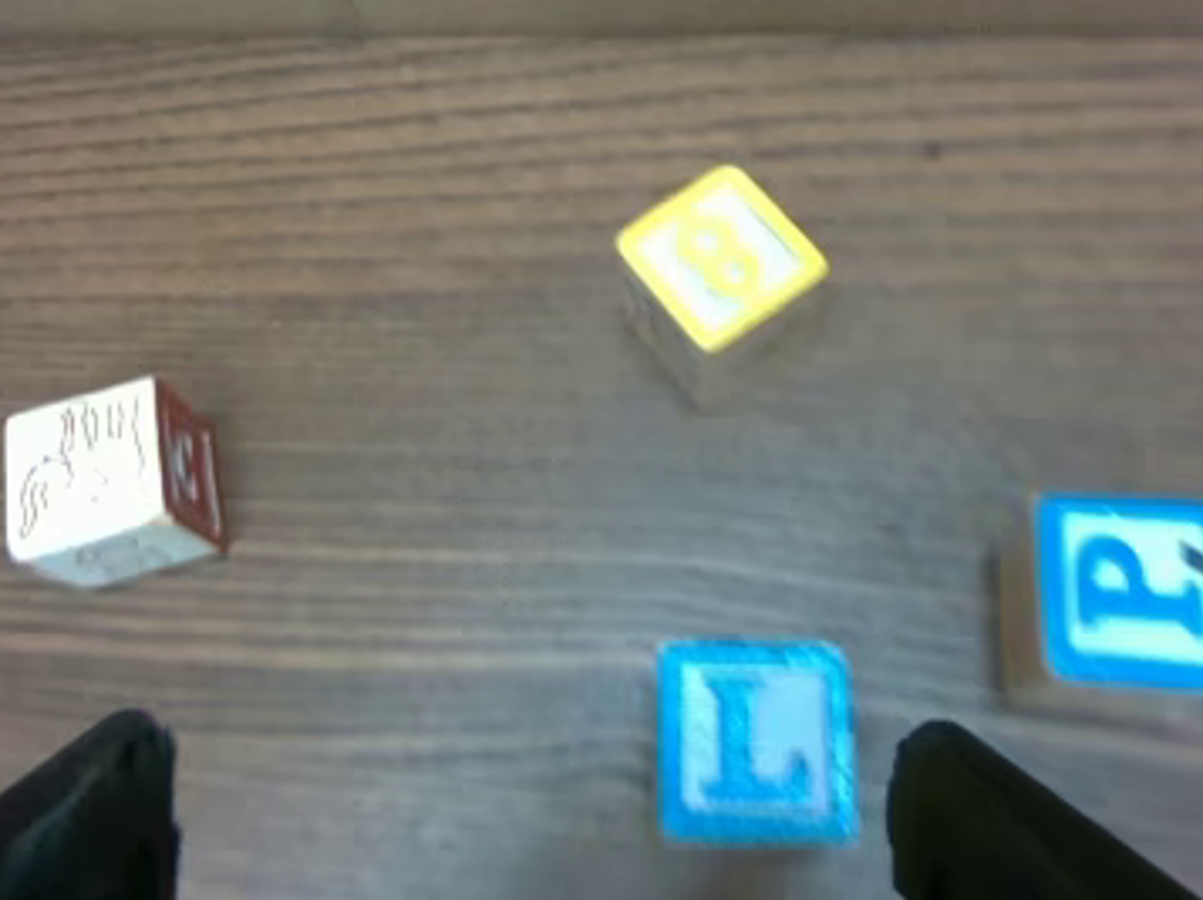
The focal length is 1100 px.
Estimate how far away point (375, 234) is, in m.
0.258
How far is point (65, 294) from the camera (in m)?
0.262
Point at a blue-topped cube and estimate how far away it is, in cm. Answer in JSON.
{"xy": [753, 696], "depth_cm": 17.4}
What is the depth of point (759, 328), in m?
0.206
